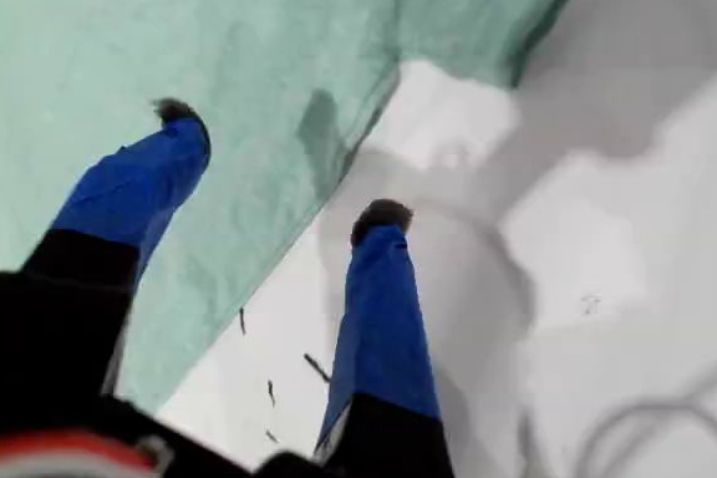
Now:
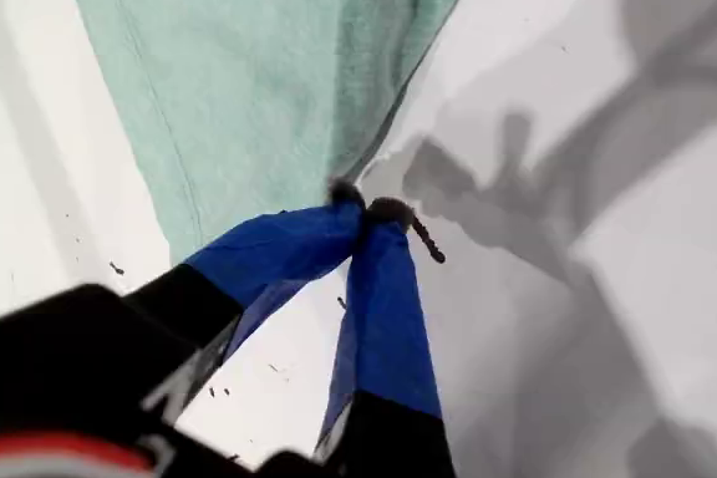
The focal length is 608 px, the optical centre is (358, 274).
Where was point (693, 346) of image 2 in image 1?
[507, 398]
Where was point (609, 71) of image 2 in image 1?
[418, 255]
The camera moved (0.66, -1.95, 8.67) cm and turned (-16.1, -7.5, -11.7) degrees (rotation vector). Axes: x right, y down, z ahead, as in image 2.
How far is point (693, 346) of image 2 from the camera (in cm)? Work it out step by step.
Match in image 1: (507, 398)
Lens distortion: small
Corrected for the turn = (507, 398) rotated by (16.1, 7.5, 11.7) degrees = (578, 264)
Disparity in x = 578 - 693 = -115 px
Pixels from centre = 578 - 358 = 220 px
Depth = (focal length * move right - pixels from centre * move ahead) / disparity = (608 * 0.66 - 220 * 8.67) / (-115) = (401.28 - 1907.4) / (-115) = -1506.12 / (-115) = 13.1 cm
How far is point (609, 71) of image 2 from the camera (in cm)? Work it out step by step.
Match in image 1: (418, 255)
Lens distortion: small
Corrected for the turn = (418, 255) rotated by (16.1, 7.5, 11.7) degrees = (526, 99)
Disparity in x = 526 - 609 = -83 px
Pixels from centre = 526 - 358 = 168 px
Depth = (focal length * move right - pixels from centre * move ahead) / disparity = (608 * 0.66 - 168 * 8.67) / (-83) = (401.28 - 1456.56) / (-83) = -1055.28 / (-83) = 12.7 cm
